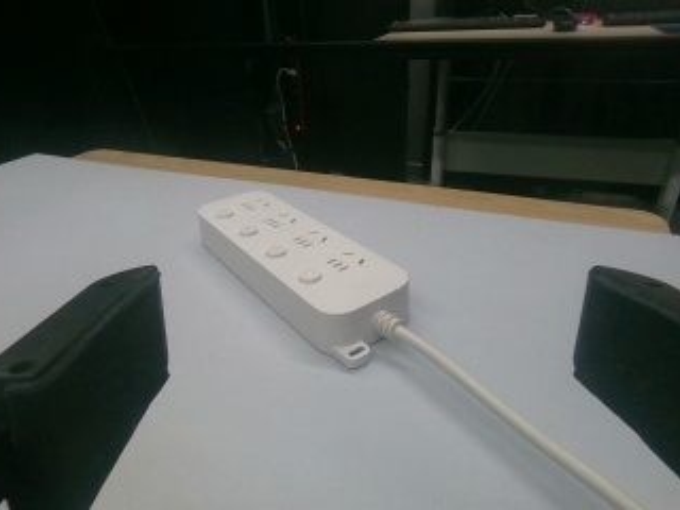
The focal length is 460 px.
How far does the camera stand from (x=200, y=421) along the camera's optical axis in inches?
9.07

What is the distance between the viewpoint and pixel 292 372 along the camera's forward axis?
0.260 m

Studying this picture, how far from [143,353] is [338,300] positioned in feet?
0.631

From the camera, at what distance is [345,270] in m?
0.298

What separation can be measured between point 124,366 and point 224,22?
1.725m

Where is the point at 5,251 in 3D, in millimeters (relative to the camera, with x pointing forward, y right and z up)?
(396, -299, 3)

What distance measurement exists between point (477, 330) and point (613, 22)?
4.376 ft

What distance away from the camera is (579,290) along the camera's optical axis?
12.83 inches

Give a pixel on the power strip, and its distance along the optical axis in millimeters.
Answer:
[298, 264], 306 millimeters

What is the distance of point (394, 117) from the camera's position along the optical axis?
2.085 m

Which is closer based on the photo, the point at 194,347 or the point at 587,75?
the point at 194,347

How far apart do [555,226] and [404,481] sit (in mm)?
292

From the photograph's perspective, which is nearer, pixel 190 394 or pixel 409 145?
pixel 190 394

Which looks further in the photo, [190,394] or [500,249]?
[500,249]

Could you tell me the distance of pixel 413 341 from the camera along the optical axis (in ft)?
0.840

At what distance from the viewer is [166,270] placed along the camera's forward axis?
361 millimetres

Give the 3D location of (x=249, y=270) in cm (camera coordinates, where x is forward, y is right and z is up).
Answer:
(32.8, -6.5, -1.1)

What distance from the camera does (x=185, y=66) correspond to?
1533 mm
